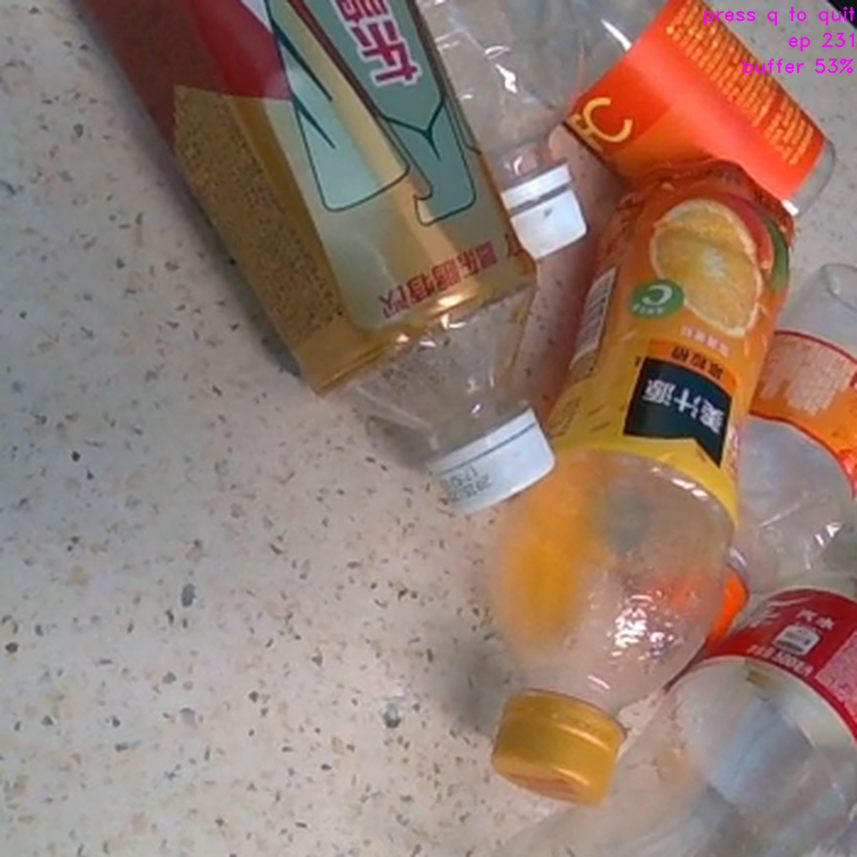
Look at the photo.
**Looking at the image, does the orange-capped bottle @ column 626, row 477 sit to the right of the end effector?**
Yes

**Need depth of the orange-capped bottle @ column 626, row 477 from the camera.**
9.7 inches.

